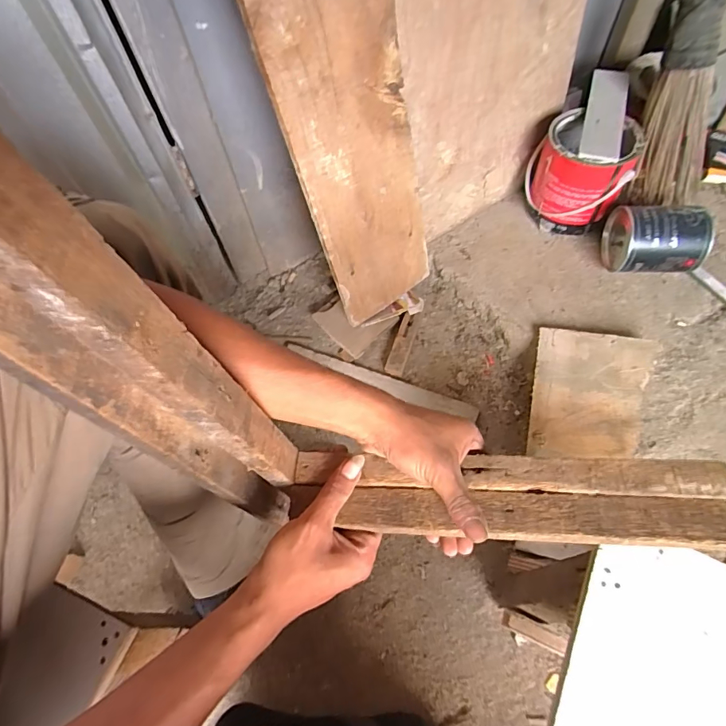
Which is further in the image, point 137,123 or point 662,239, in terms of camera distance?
point 662,239

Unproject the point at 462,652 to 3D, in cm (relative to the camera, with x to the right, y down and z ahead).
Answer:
(12.7, 37.0, 56.7)

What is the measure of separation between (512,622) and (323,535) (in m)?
0.32

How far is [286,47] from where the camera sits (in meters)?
0.47

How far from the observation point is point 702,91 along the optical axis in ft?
2.29

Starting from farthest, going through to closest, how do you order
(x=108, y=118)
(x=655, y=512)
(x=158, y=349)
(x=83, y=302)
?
(x=108, y=118) > (x=655, y=512) > (x=158, y=349) > (x=83, y=302)

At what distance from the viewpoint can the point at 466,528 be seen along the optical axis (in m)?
0.33

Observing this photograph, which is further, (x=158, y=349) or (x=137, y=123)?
(x=137, y=123)

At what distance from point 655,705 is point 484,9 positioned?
791mm

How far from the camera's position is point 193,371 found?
9.30 inches

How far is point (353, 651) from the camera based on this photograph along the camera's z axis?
0.58 metres

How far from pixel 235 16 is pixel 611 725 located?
0.77 metres

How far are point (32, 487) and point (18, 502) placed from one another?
13mm

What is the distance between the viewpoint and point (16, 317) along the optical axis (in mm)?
221

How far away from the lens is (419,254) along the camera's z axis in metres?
0.77

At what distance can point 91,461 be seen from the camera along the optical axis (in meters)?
0.37

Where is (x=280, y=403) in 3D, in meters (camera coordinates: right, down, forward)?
(-0.061, 0.030, 0.326)

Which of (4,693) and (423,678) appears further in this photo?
(423,678)

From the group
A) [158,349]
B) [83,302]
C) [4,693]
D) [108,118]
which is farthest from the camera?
[108,118]

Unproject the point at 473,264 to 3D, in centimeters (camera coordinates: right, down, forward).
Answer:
(20.5, -18.3, 82.5)

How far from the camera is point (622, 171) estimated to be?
2.372 feet

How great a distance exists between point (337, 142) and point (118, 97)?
26.7 centimetres

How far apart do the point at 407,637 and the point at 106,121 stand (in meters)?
0.77
